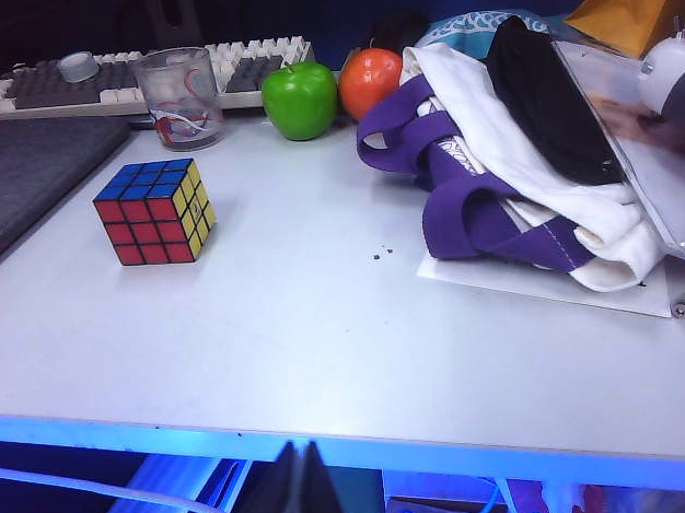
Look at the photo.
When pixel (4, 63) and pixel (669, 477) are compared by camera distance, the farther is pixel (4, 63).
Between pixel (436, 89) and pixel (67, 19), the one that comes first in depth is pixel (436, 89).
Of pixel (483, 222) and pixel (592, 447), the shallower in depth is pixel (592, 447).
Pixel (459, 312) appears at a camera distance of 30.1 centimetres.
